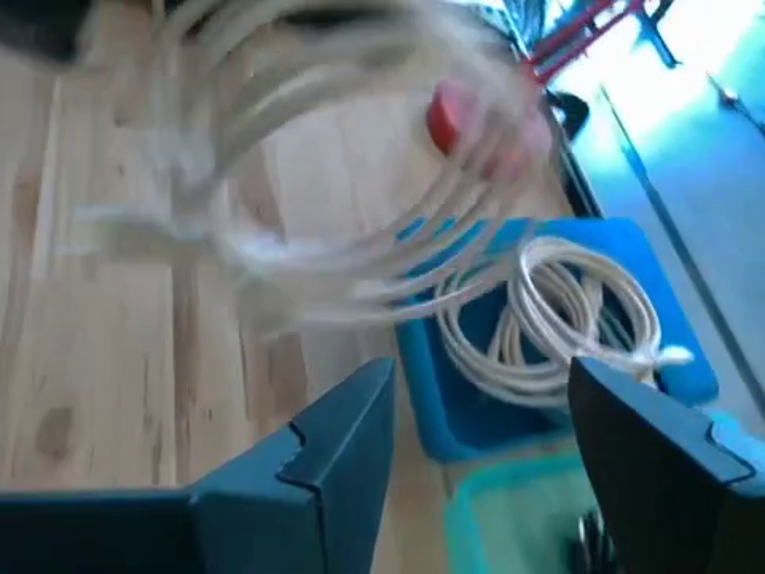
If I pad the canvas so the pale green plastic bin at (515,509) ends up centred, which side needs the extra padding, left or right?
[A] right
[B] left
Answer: A
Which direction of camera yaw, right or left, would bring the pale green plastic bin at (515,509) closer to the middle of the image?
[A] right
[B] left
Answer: A
